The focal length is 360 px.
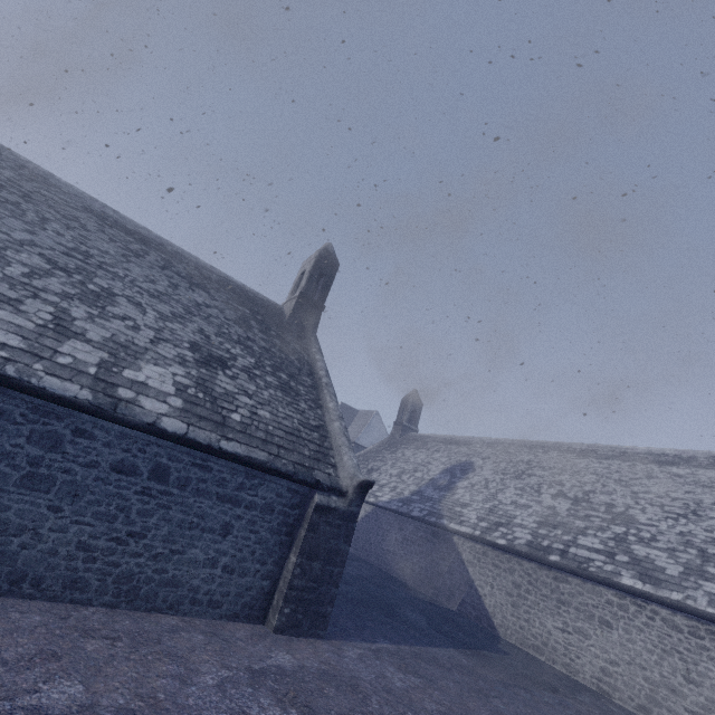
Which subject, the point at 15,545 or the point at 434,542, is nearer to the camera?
the point at 15,545

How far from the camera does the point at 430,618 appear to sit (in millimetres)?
11867

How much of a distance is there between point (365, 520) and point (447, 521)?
5.85m

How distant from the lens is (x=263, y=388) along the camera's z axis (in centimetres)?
954

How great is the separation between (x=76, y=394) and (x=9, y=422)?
906 millimetres

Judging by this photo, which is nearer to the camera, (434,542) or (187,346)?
(187,346)

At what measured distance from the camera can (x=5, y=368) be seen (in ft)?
17.9

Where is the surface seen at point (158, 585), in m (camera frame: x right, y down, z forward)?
(-3.49, 4.00, 6.26)

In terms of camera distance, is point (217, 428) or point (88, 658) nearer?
point (88, 658)

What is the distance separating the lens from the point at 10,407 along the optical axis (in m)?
5.52

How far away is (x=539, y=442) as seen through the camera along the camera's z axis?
21234 mm

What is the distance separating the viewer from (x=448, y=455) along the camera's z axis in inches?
927

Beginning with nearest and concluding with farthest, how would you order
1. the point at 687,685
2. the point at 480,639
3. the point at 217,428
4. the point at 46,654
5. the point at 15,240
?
the point at 46,654 → the point at 217,428 → the point at 15,240 → the point at 687,685 → the point at 480,639

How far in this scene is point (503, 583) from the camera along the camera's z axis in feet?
43.4

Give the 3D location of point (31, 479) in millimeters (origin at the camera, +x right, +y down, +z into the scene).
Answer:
(-5046, 1895, 5539)

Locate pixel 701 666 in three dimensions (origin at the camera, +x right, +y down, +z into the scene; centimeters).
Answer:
(847, 761, 881)

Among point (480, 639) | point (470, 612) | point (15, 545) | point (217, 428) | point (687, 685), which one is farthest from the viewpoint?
point (470, 612)

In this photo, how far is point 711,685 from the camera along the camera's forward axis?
857cm

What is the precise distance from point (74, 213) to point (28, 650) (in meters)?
10.8

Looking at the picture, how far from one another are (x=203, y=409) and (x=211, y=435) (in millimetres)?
713

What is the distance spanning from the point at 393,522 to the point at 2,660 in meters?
16.8

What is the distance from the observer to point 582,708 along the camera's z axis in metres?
8.39

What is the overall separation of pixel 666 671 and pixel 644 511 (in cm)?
538
